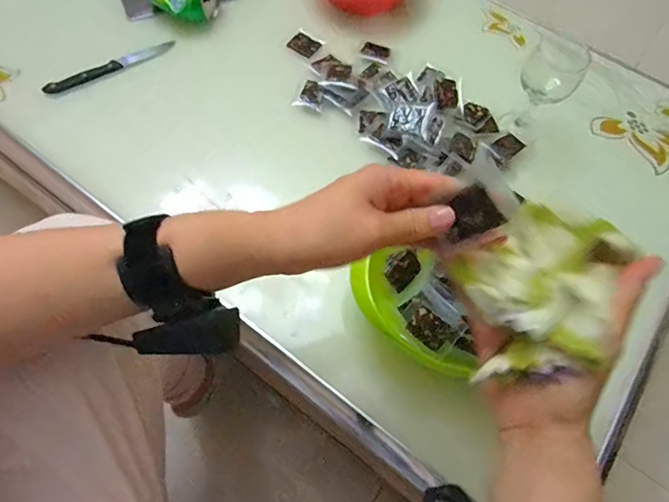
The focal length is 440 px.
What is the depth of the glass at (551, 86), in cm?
56.7
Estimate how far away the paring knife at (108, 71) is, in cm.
62.9
